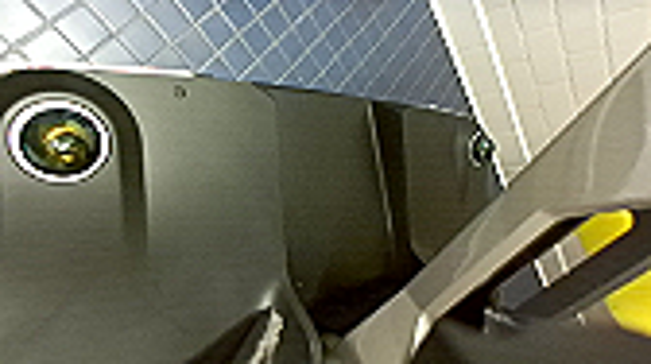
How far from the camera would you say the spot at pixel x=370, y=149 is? 18.6 in.
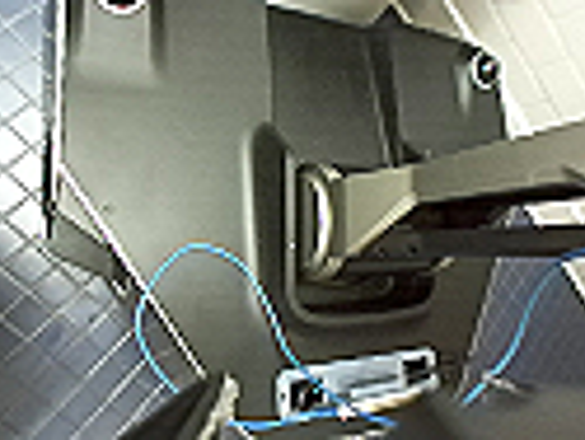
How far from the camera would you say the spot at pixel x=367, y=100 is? 24.2 in.
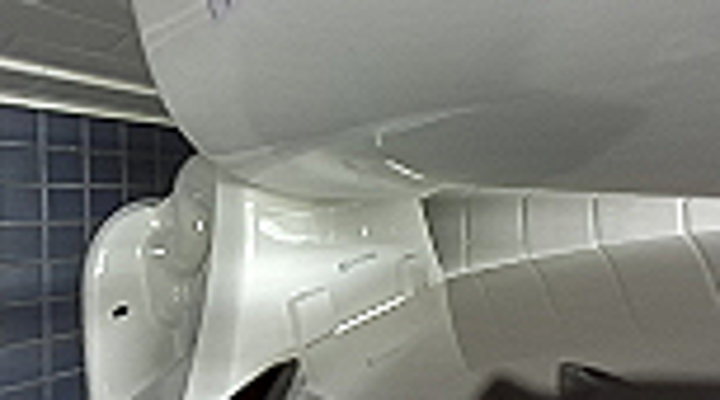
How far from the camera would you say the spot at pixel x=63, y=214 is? 23.1 in.
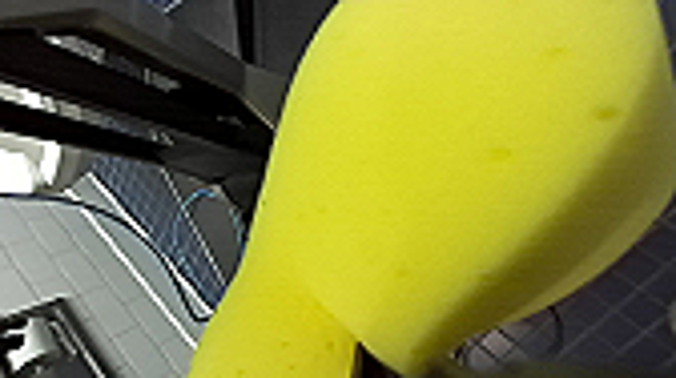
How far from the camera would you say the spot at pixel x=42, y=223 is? 41.1 in.
